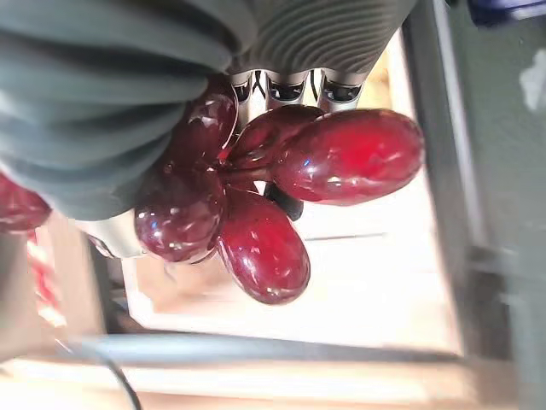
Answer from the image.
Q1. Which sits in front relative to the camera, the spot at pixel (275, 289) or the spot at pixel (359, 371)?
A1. the spot at pixel (275, 289)

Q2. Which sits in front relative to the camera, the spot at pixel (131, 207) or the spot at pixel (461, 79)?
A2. the spot at pixel (131, 207)

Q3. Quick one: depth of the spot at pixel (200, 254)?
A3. 7.6 cm

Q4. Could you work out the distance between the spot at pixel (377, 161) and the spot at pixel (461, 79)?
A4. 28.2 cm

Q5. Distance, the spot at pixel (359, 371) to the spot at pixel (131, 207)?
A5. 28.9 cm

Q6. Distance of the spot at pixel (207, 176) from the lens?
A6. 7.7 cm

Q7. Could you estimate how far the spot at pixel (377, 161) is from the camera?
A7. 7.4 cm

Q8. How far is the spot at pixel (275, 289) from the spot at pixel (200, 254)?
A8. 2.4 cm

